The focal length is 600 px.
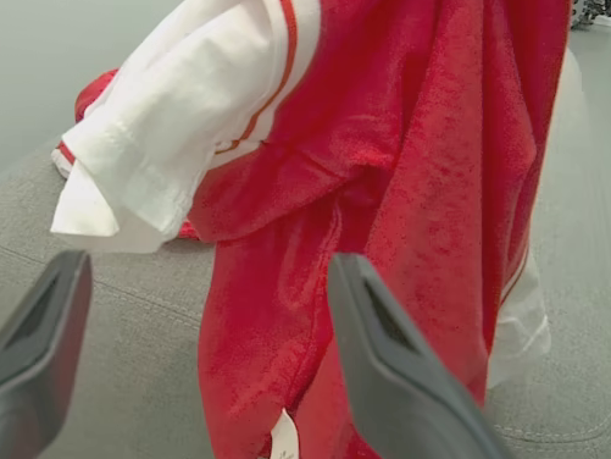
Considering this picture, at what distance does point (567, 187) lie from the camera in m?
0.622

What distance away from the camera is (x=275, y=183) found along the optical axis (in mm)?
256

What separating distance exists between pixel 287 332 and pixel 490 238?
0.098 m

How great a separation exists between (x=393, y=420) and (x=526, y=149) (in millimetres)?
189

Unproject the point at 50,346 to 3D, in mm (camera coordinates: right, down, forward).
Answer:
(-39, 18, 86)

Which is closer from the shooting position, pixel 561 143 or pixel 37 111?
pixel 561 143

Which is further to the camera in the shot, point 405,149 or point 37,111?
point 37,111

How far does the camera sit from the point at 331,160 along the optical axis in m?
0.248

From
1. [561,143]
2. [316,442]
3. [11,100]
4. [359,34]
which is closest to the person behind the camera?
[359,34]

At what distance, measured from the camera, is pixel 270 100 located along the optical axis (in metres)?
0.228

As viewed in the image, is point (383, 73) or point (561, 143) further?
point (561, 143)

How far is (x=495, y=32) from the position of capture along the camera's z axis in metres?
0.243

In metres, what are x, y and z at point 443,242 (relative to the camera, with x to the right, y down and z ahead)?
(0.055, 0.006, 0.253)

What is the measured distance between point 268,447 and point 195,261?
0.179m

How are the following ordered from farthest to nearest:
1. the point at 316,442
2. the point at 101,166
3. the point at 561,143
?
the point at 561,143, the point at 316,442, the point at 101,166

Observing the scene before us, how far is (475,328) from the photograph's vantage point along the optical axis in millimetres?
268

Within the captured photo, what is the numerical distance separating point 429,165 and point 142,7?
103.0cm

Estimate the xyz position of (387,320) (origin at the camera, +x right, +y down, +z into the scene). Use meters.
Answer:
(0.014, 0.015, 0.102)

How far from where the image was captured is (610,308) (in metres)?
0.487

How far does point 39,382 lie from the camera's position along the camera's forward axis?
0.082m

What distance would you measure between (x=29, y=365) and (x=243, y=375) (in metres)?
0.223

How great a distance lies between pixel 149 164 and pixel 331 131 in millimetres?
75

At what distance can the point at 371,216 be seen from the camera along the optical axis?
264 millimetres
